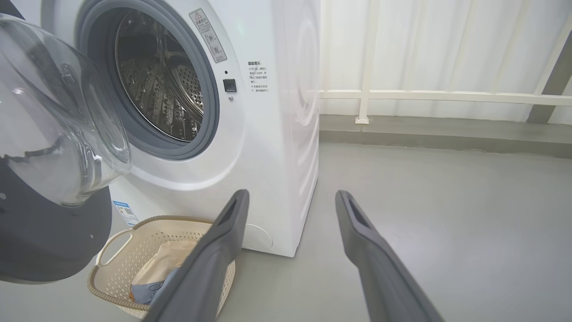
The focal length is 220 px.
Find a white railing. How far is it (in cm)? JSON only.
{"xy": [366, 94], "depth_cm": 115.6}
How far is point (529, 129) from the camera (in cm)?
102.4
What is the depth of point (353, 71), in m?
1.187
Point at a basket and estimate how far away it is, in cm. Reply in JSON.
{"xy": [161, 229], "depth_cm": 61.8}
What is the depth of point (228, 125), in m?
0.442
